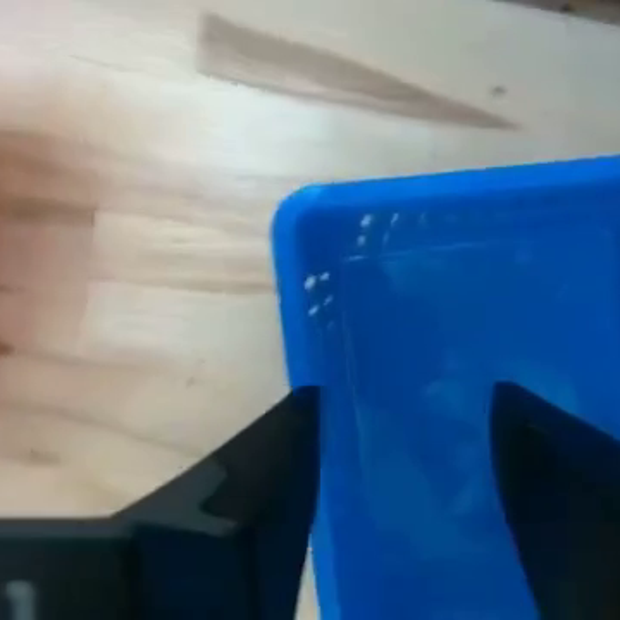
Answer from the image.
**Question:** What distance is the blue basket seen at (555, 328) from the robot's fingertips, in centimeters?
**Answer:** 9.7 cm

